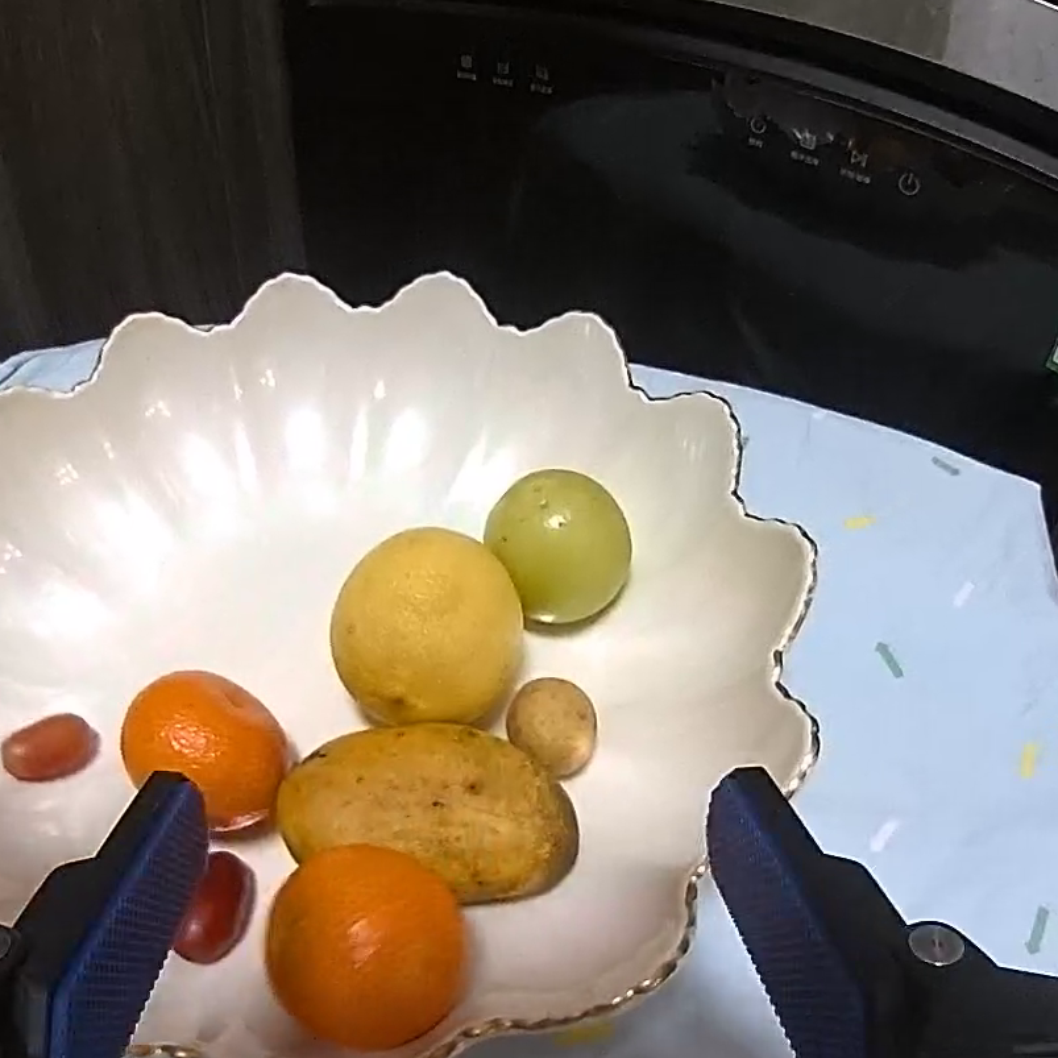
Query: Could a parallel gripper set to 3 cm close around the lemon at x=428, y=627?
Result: no
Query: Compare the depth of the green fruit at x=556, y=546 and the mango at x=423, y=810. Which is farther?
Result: the green fruit
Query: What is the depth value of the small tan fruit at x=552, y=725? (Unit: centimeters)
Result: about 21.8 cm
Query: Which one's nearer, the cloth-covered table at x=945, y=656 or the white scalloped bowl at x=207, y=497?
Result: the cloth-covered table
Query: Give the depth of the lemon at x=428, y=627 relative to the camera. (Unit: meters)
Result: about 0.209 m
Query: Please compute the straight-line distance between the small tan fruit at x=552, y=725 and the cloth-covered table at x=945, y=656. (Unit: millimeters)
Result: about 156 mm
